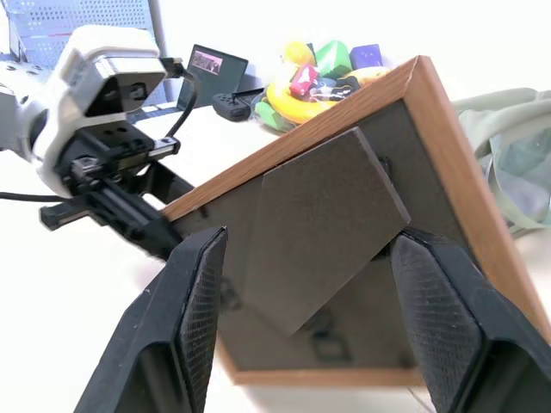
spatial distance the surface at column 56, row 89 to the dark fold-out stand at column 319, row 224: 16.2 centimeters
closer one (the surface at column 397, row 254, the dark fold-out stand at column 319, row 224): The surface at column 397, row 254
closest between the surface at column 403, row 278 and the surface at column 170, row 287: The surface at column 170, row 287
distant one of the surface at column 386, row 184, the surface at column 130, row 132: The surface at column 130, row 132
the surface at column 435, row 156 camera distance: 11.7 centimeters
